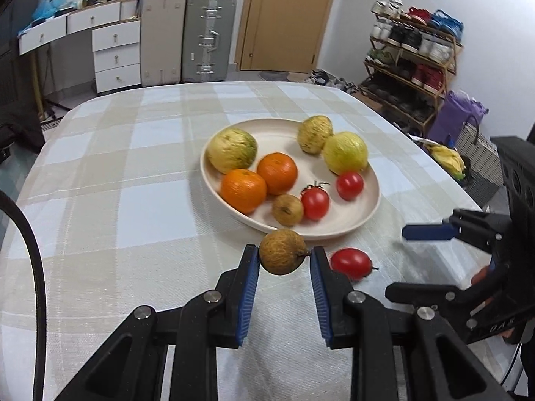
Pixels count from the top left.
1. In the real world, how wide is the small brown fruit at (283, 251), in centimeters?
2.5 centimeters
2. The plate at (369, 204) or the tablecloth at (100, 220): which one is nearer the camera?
the tablecloth
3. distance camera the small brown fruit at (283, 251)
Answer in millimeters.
110 millimeters
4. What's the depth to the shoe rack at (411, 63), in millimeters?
1263 millimeters
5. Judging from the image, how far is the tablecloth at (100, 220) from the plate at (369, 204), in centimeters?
27.1 centimeters
